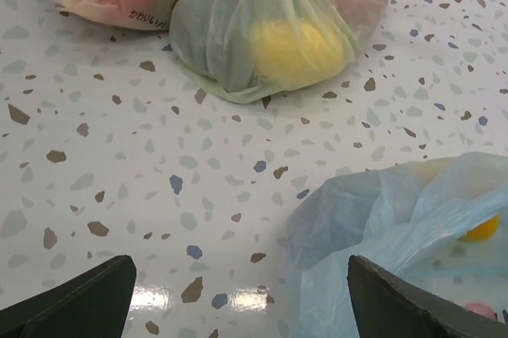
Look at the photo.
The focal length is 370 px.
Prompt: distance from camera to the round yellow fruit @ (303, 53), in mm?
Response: 357 mm.

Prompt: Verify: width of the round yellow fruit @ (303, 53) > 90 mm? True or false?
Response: False.

